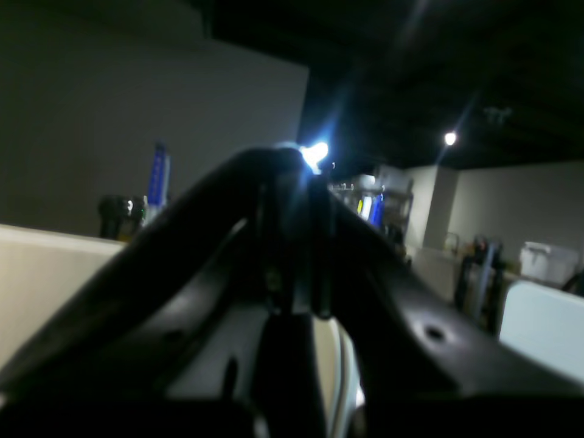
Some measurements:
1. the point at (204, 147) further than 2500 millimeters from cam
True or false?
true
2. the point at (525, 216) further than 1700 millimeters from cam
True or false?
true
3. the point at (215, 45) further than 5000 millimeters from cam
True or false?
false
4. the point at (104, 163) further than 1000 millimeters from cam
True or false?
true
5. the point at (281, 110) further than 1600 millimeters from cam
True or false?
true
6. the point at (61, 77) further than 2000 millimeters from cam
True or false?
true
